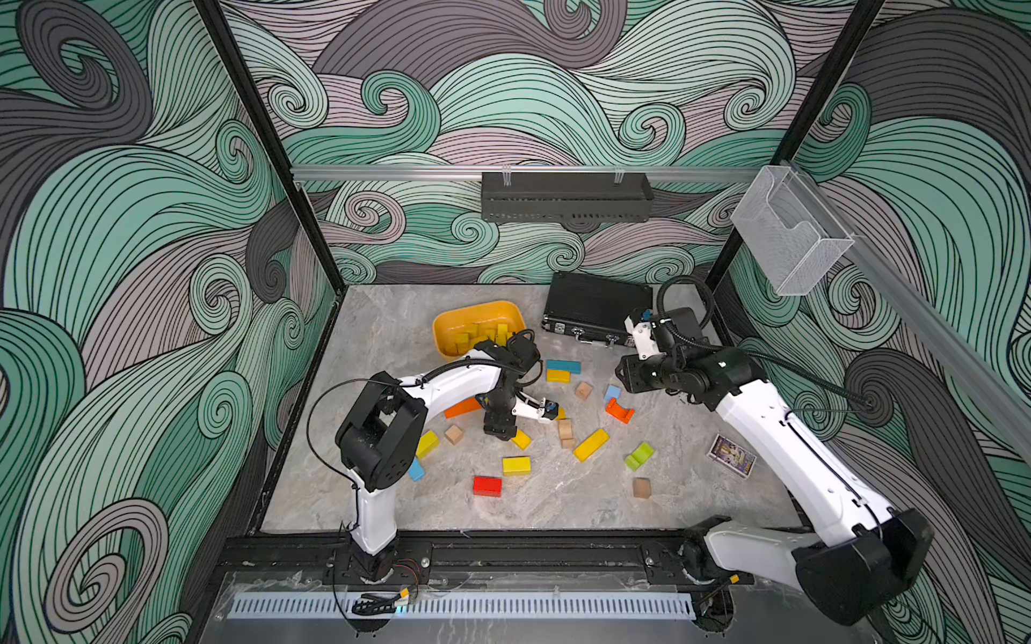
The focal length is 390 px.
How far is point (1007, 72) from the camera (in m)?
0.54
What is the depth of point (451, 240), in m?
1.16
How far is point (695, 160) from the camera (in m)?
0.97
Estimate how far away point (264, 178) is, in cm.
90.8
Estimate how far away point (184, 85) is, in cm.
68.6
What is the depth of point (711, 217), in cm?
109.3
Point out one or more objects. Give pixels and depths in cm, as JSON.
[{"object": "natural wood square block", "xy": [583, 390], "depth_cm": 97.3}, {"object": "yellow block under teal", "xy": [553, 377], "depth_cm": 101.7}, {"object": "green arch block", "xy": [644, 453], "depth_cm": 86.8}, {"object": "yellow block near red", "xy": [518, 466], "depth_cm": 84.6}, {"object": "white cable duct", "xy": [644, 605], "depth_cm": 71.4}, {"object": "orange arch block", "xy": [613, 408], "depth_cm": 95.3}]
